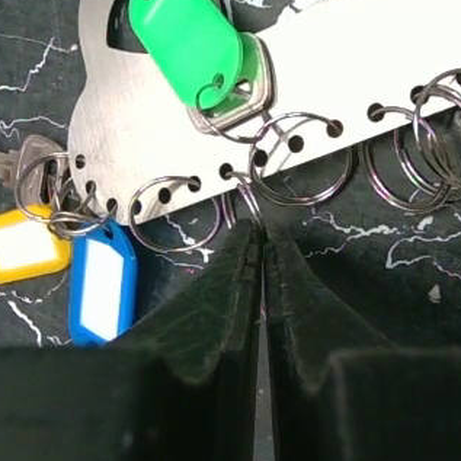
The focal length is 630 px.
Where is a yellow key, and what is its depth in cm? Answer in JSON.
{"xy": [15, 250], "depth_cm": 19.3}
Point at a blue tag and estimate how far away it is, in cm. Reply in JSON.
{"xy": [101, 275], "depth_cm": 17.5}
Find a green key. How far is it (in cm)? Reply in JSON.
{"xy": [182, 28], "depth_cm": 15.2}
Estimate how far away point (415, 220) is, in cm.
13.8
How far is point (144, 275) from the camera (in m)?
0.177
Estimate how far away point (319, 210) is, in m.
0.149
